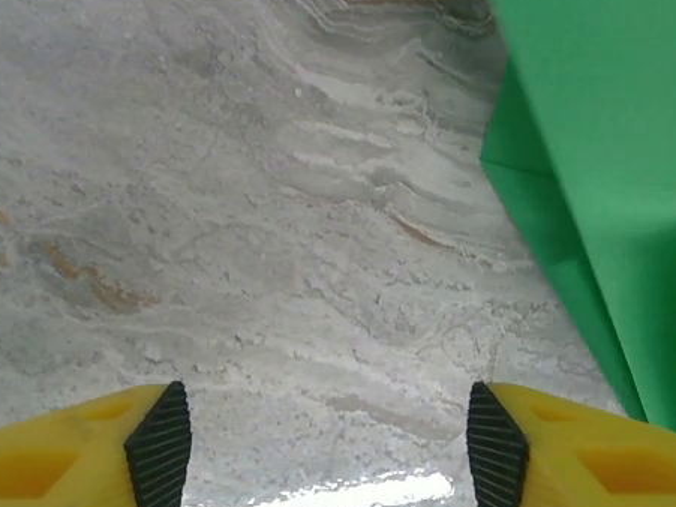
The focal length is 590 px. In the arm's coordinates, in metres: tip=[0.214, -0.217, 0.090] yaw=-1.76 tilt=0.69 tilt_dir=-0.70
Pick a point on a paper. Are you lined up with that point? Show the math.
Paper: at (643, 119)
Where the gripper would land, going straight down: (226, 355)
Error right in the image ≈ 0.103 m
Error up in the image ≈ 0.064 m
Image right, in the arm's axes = (cos(yaw), sin(yaw)) = (cos(-1.76), sin(-1.76)) = (-0.188, -0.982)
Image up, in the arm's axes = (-sin(yaw), cos(yaw)) = (0.982, -0.188)
Move = error right · image right + error up · image up = 0.103 · (-0.188, -0.982) + 0.064 · (0.982, -0.188) = (0.043, -0.113) m
Goal = tip + move = (0.214, -0.217) + (0.043, -0.113) = (0.257, -0.330) m
Distance to move = √(0.043² + (-0.113)²) = 0.121 m
Lined up (within 0.02 m)? 0.121 ≥ 0.02, so no
